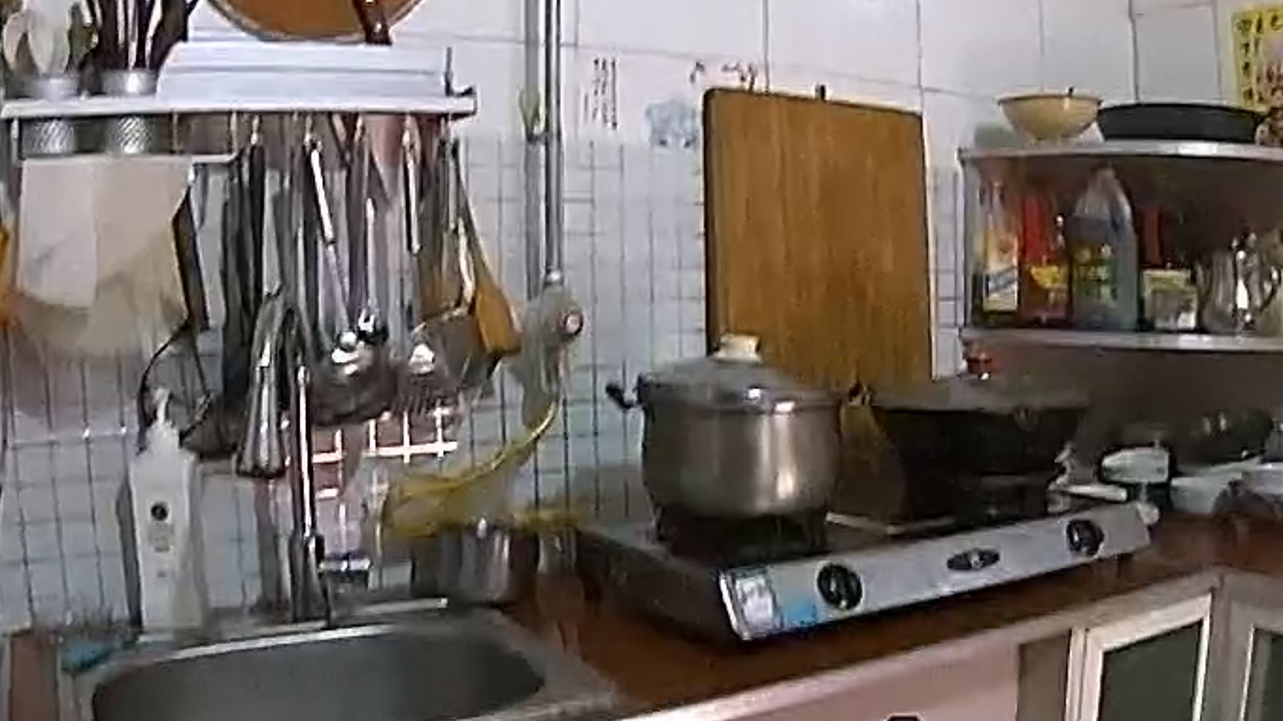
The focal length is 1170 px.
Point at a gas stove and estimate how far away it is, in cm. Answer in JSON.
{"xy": [797, 576], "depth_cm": 124.1}
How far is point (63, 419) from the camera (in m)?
1.270
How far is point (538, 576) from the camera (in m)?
1.509
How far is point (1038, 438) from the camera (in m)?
1.528
